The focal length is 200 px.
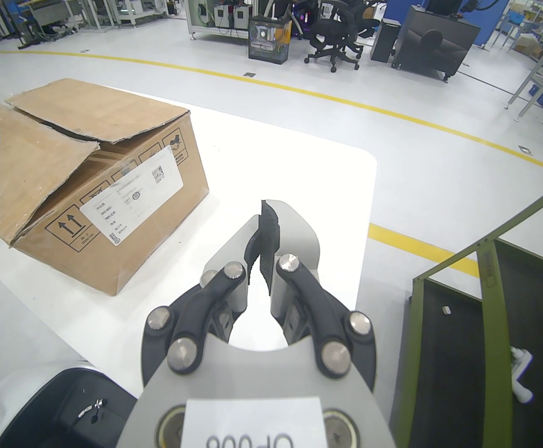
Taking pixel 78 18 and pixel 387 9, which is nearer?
pixel 387 9

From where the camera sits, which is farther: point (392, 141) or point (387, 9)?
point (387, 9)

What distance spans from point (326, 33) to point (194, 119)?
2909 millimetres

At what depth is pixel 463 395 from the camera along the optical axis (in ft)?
1.972

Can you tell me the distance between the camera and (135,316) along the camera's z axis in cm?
28.0

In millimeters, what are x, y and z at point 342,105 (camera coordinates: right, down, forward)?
(782, -1110, 1938)

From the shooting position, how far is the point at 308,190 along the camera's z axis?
421 mm

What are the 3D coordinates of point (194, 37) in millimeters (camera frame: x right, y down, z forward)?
(-1063, -2857, 3055)

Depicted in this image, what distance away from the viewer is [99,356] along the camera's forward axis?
0.821 ft

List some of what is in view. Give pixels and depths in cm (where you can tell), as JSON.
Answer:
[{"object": "green rack", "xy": [488, 271]}, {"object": "white label", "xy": [131, 193], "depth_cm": 25.3}]

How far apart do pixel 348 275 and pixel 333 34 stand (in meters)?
3.221

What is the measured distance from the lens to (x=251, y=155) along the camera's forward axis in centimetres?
48.2

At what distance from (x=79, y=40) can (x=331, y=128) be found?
14.673ft

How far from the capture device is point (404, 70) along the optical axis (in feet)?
8.638

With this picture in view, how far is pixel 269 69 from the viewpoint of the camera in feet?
7.762

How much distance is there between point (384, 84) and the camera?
7.519 ft

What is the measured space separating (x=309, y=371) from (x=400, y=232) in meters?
1.306

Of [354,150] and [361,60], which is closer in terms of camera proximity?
[354,150]
